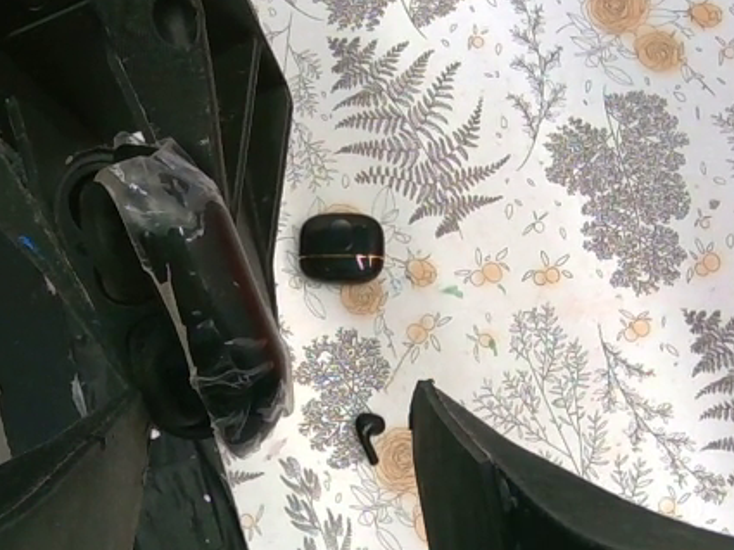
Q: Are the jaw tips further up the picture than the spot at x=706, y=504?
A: yes
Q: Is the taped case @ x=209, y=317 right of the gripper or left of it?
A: left
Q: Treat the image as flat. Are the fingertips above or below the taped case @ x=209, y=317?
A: below
